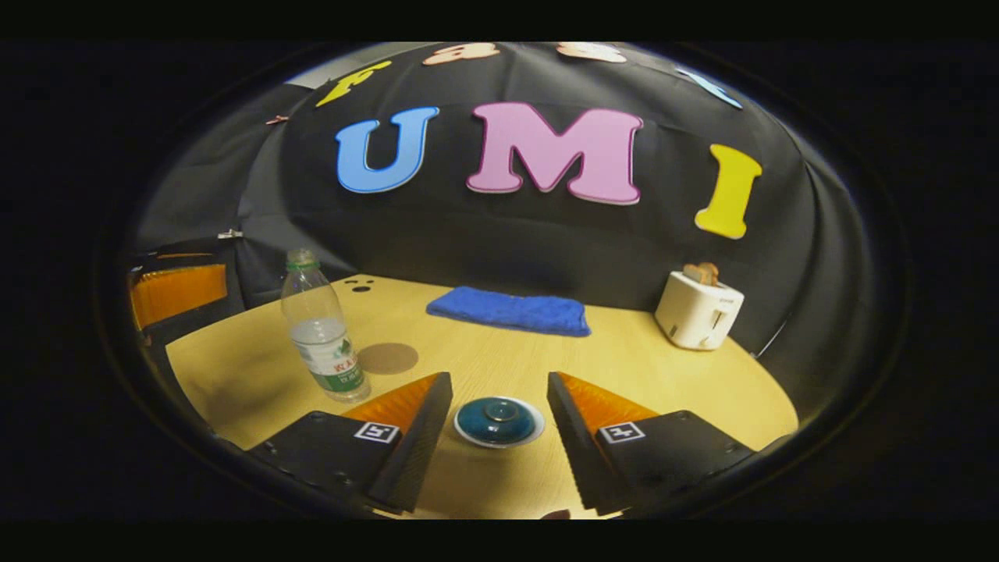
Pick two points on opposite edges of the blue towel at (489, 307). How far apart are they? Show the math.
Physical span ≈ 33.3 cm
Edge pixels: (432, 301), (584, 319)
Apparent span = sqrt((584 - 432)^2 + (319 - 301)^2) = 153 px
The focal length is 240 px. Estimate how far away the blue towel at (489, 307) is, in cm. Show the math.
Depth = focal length * physical span / apparent span = 240 * 33.3 / 153 = 52.2 cm
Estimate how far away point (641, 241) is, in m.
0.442
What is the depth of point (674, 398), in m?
0.244
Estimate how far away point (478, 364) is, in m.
0.339
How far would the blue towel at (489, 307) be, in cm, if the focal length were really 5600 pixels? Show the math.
Depth = focal length * physical span / apparent span = 5600 * 33.3 / 153 = 1218.8 cm
